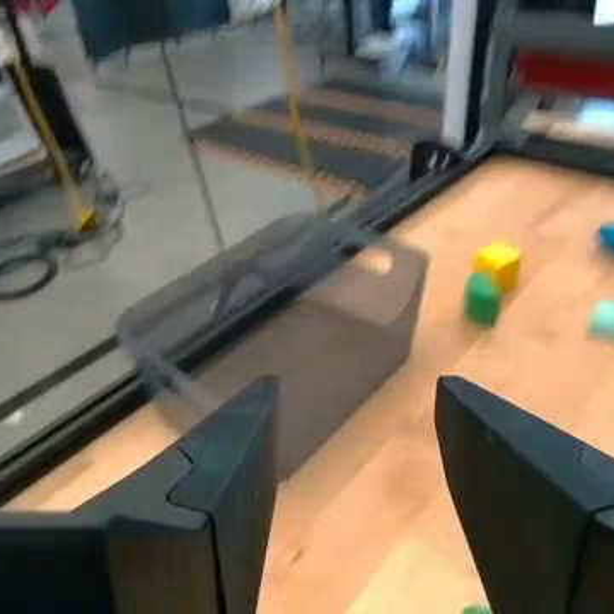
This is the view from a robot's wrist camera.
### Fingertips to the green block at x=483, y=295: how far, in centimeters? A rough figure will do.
36 cm

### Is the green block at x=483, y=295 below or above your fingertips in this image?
Above

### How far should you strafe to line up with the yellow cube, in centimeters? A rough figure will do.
Right 16 cm

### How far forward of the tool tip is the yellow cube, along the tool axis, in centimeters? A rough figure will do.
38 cm

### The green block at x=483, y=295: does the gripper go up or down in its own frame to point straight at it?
Down

